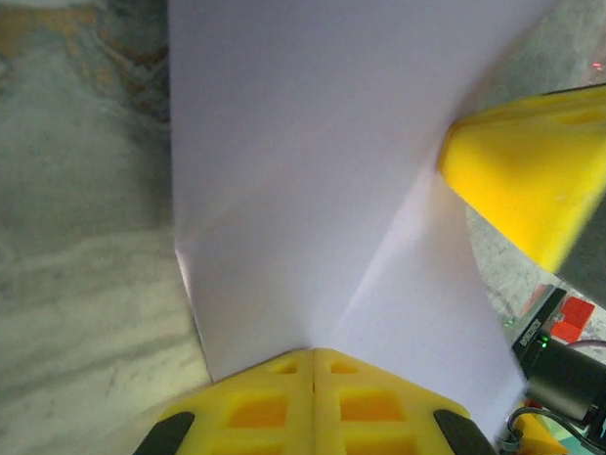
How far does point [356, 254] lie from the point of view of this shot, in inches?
Approximately 3.7 in.
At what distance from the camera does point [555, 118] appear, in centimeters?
Roughly 9.2 cm.
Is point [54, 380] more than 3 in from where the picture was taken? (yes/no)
no
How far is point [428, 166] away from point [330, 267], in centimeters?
I get 4.2 cm.
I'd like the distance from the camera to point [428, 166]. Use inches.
Looks like 4.2 in.
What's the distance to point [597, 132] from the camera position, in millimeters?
Close to 78 mm.
